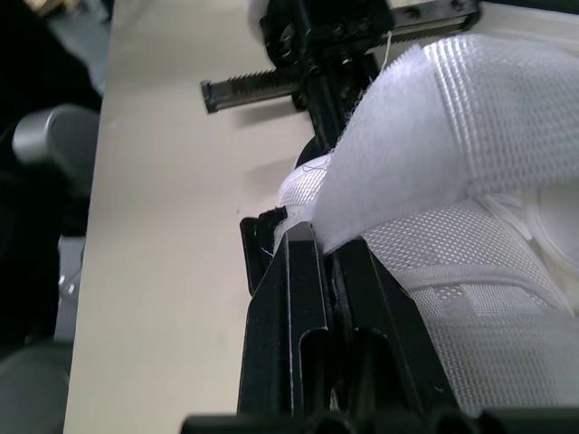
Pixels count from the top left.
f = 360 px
Input: What distance is point (x=342, y=66) from the camera at?
Output: 5.7 inches
Input: What distance is point (x=78, y=375) from the camera at?
Output: 6.1 inches
Input: What distance is point (x=42, y=144) from the camera at?
Output: 12.7 inches
